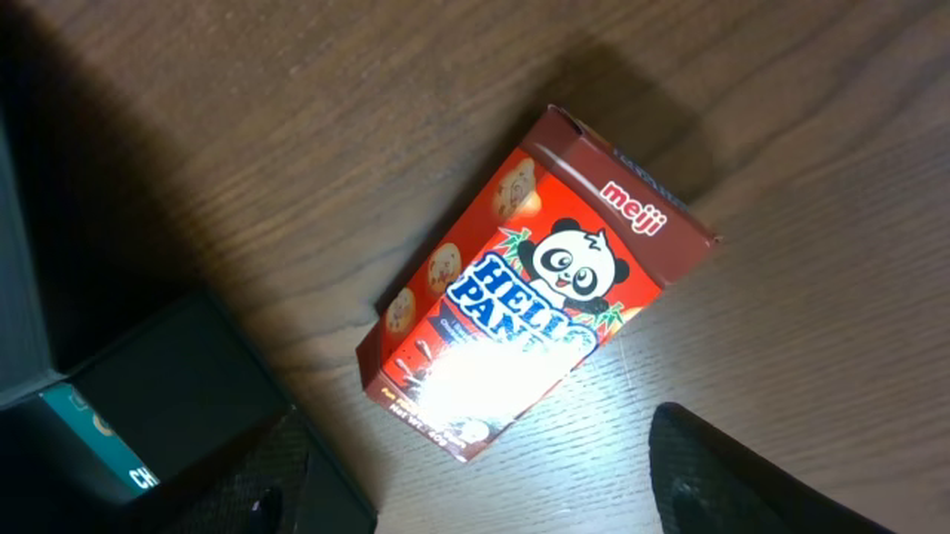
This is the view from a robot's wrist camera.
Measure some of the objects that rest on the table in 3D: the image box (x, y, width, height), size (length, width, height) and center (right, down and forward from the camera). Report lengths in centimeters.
- red snack box: [356, 107, 359, 354]; [13.8, 7.0, 4.1]; [1.4, 0.9, 20.0] cm

